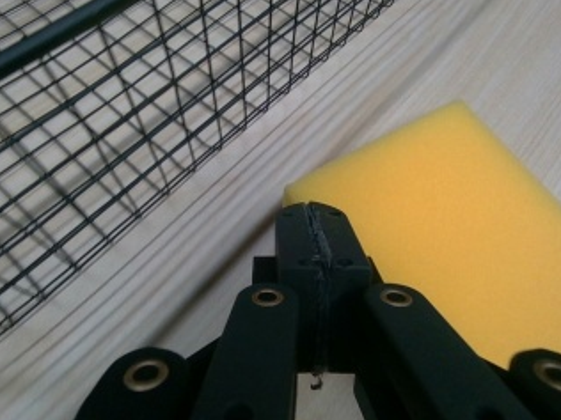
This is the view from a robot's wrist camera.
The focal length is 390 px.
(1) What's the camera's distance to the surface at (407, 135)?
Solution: ~15.9 cm
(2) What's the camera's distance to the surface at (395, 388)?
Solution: ~6.1 cm
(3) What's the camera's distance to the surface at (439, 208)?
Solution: ~13.5 cm
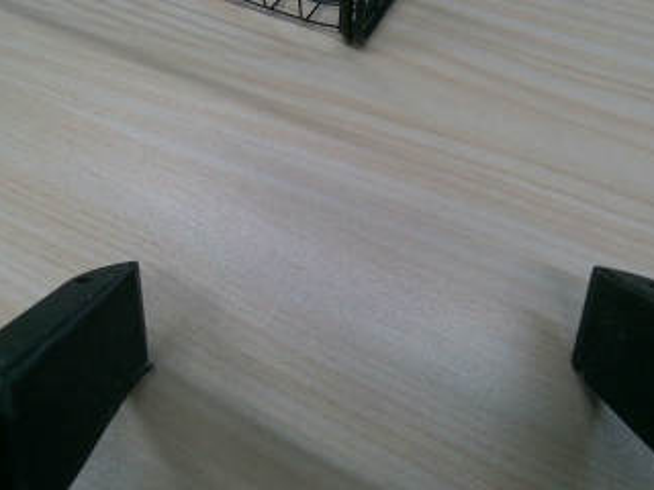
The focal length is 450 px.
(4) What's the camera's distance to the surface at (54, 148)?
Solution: ~12.2 cm
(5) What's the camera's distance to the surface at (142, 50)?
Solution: ~13.9 cm
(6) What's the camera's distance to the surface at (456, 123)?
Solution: ~12.6 cm
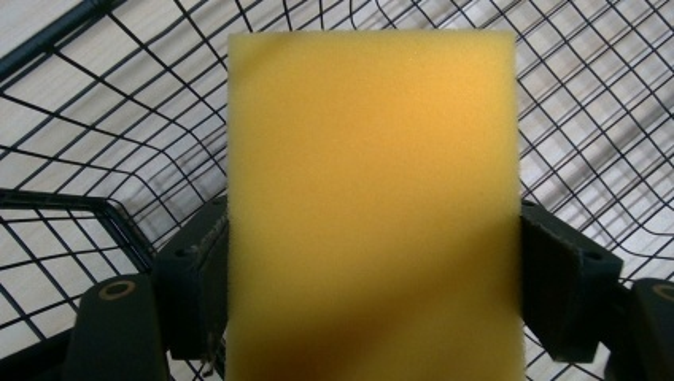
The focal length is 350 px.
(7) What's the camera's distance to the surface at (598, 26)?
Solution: ~14.4 cm
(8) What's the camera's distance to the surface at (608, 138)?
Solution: ~14.0 cm
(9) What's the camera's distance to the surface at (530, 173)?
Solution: ~14.0 cm
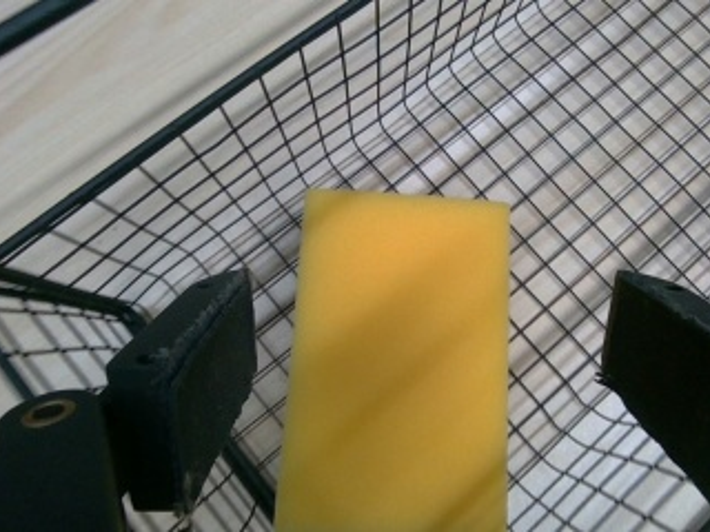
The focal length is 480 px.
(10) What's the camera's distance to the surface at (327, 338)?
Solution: ~14.8 cm
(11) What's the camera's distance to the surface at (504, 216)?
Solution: ~15.7 cm
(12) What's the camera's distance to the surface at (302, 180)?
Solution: ~19.1 cm
